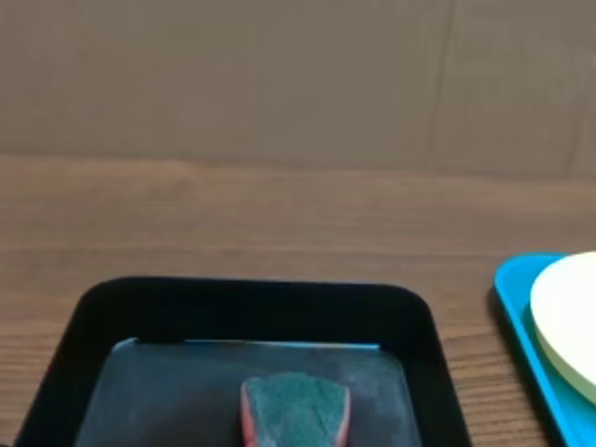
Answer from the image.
- closest between the spot at [348, 368] and the spot at [473, 297]: the spot at [348, 368]
- lens-to-spot at [394, 318] distance: 36 centimetres
- the spot at [519, 302] to the spot at [473, 297] straight line: 3 centimetres
